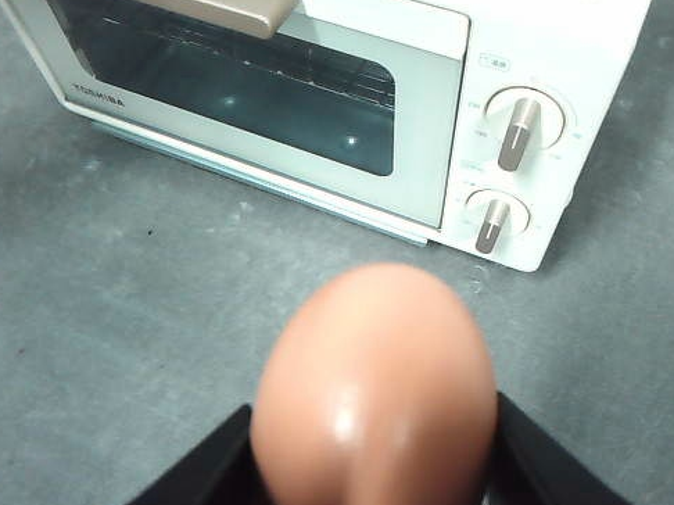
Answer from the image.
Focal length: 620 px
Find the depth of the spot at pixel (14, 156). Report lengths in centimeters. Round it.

The depth of the spot at pixel (14, 156) is 49 cm.

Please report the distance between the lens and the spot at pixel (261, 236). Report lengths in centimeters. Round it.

The spot at pixel (261, 236) is at a depth of 44 cm.

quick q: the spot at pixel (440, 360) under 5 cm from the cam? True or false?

false

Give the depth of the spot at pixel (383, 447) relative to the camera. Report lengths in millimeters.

Along the camera's viewing axis, the spot at pixel (383, 447) is 86 mm out.

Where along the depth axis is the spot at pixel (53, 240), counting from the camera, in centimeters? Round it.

The range from the camera to the spot at pixel (53, 240) is 45 cm.

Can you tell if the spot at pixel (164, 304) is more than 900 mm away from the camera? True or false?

false

